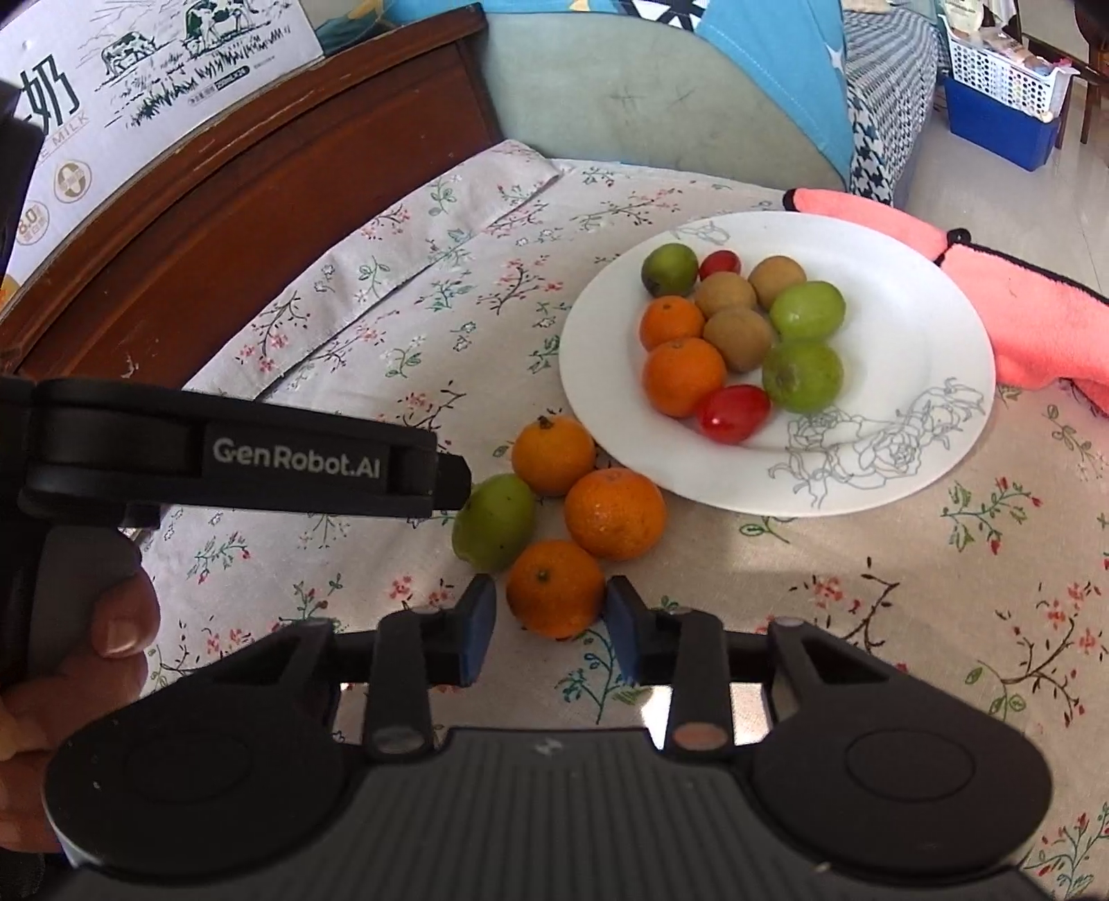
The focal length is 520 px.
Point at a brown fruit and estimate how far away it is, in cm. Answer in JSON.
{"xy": [775, 273], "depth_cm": 21.2}
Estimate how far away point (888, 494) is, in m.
0.15
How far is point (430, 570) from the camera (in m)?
0.20
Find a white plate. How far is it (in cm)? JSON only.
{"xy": [910, 411], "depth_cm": 16.7}
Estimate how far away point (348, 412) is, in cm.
27.0
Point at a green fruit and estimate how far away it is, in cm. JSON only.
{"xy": [494, 527], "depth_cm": 17.8}
